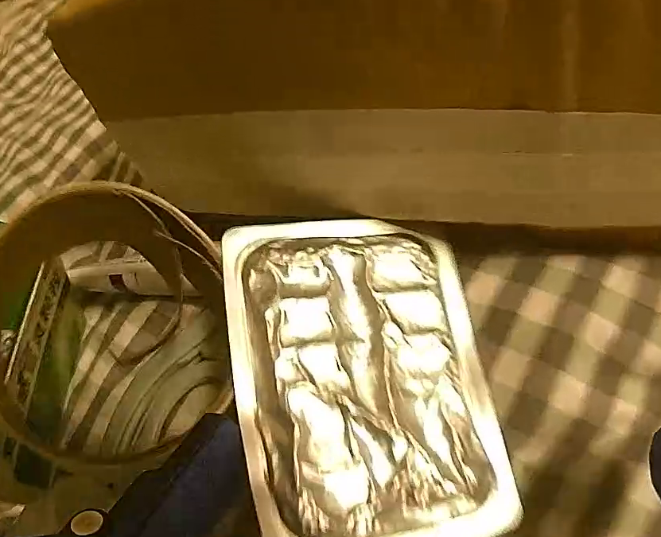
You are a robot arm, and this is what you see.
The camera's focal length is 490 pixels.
What depth would a depth sensor at the camera report for the open cardboard box at pixel 450,15 (cm)? Round it. Leave out the unit.
8

From the camera, how far is the foil blister pack at pixel 369,390 (cm)? Round it. Leave out the unit.
12

Judge whether pixel 397,380 lies more than 7 cm away from the camera. True or false?
true

What's the as-the-crow-flies distance from the foil blister pack at pixel 369,390 to the open cardboard box at pixel 450,15 (cm)? Round it. Leave out the unit.
9

Work out how far pixel 530,528 is from the camera's viewpoint. Report lengths in cm. Round it. Leave out the unit.
11

Find the real distance, not the image one, between pixel 530,528 and pixel 498,125. Report lengths in cm. Round it. Leave out the unit.
10

